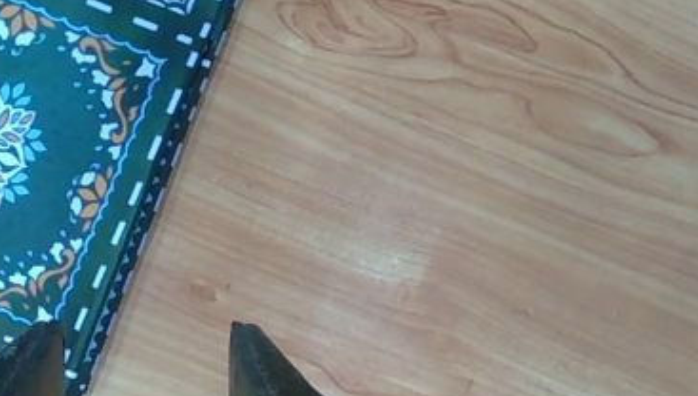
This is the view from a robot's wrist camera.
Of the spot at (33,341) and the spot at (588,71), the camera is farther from the spot at (588,71).
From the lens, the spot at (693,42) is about 287 mm away.
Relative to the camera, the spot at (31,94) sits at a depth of 260 mm.
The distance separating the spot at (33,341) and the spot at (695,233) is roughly 237 mm.
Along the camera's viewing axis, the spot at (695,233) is 296 mm out.
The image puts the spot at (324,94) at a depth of 275 mm.
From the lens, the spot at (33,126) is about 261 mm away.
